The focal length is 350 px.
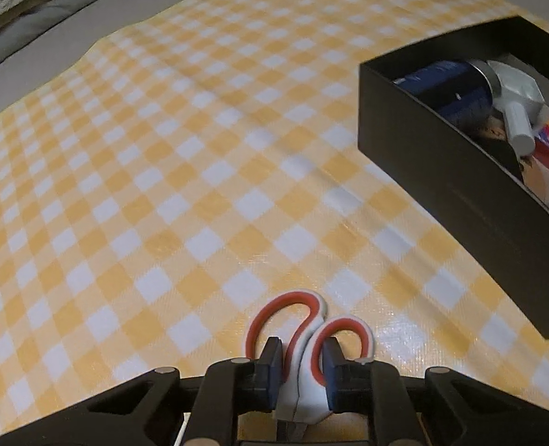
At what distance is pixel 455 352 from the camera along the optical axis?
5.78 inches

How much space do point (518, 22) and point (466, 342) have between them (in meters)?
0.280

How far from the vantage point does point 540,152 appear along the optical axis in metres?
0.198

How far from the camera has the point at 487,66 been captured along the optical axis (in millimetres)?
188

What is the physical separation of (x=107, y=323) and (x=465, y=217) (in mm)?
212

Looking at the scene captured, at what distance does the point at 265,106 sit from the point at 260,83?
0.114 ft

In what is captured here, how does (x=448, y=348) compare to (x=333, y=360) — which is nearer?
(x=333, y=360)

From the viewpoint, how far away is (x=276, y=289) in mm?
184

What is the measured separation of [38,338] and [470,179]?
268 mm

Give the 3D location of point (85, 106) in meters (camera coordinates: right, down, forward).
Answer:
(-0.204, -0.130, 0.320)

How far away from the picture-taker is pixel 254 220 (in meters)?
0.212

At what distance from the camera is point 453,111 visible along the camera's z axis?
0.556 feet

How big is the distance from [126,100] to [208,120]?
111 millimetres

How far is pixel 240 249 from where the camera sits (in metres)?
0.202

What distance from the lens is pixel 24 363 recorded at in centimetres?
16.8

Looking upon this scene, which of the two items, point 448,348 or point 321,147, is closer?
point 448,348

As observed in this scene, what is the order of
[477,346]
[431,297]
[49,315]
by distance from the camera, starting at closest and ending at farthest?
1. [477,346]
2. [431,297]
3. [49,315]

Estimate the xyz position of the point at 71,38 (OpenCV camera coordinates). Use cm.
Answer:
(-35.6, -33.0, 46.6)

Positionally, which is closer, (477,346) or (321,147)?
(477,346)

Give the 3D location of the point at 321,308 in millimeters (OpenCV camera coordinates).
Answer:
(23, 43, 170)

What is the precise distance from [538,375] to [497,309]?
4.5cm

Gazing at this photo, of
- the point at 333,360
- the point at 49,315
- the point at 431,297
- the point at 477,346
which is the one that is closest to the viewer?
the point at 333,360

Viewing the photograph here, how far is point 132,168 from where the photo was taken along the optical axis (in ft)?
0.838
